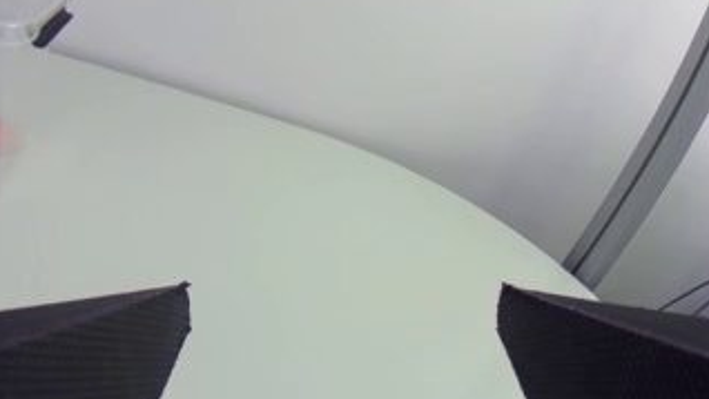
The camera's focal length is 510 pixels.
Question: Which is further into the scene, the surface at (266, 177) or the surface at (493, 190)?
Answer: surface at (493, 190)

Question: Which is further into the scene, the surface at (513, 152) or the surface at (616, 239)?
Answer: surface at (513, 152)

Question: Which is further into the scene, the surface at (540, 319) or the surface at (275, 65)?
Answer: surface at (275, 65)

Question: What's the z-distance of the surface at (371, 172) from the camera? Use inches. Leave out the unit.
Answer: 29.0

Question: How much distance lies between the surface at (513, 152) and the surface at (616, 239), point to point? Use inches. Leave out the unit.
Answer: 10.3

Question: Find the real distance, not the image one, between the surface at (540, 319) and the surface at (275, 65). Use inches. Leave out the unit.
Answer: 28.0

